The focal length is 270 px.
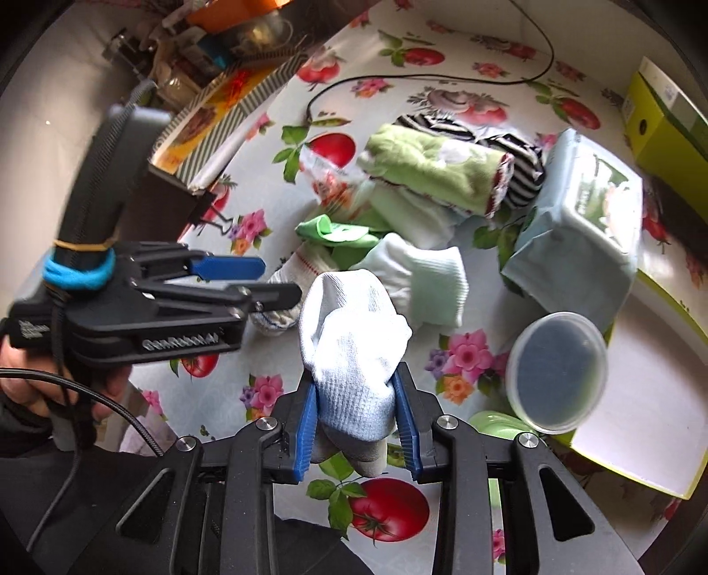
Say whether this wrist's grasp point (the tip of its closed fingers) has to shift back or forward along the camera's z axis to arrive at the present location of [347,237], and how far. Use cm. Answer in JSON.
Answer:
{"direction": "forward", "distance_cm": 4.1}

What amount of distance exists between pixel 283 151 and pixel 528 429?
36.3 centimetres

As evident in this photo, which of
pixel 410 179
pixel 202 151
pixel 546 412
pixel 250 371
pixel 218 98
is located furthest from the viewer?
pixel 218 98

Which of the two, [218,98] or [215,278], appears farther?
[218,98]

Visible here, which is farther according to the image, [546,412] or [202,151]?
[202,151]

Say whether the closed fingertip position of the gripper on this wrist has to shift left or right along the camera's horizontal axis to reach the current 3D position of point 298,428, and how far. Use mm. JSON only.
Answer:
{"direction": "left", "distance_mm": 18}

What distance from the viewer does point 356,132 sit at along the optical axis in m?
0.270

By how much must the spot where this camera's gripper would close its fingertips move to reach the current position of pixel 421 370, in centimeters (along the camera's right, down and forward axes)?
(5.0, 1.6, 6.7)

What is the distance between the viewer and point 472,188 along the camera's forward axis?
0.159 meters

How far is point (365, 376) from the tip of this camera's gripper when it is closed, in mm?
31

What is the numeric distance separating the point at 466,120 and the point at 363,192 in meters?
0.171

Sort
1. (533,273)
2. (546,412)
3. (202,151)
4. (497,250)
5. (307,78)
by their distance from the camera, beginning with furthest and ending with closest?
1. (202,151)
2. (307,78)
3. (497,250)
4. (533,273)
5. (546,412)

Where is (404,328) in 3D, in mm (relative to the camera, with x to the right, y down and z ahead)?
(23, 13, 119)

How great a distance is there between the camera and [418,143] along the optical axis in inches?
7.07

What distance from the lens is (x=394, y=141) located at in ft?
0.589

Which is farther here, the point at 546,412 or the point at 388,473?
the point at 388,473

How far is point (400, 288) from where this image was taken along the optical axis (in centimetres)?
17.1

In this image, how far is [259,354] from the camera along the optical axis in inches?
9.35

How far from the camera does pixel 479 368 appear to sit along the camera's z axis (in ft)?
0.605

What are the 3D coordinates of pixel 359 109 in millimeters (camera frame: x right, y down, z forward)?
(8, -238, 279)

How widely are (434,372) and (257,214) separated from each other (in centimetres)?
23.9

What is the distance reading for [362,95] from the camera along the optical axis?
0.286m

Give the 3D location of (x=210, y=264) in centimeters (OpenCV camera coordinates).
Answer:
(-10.3, -2.6, 17.6)

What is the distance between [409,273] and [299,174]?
0.620 feet

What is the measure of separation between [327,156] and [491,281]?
0.215 m

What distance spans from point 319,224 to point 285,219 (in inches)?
4.50

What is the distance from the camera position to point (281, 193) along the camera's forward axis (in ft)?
0.903
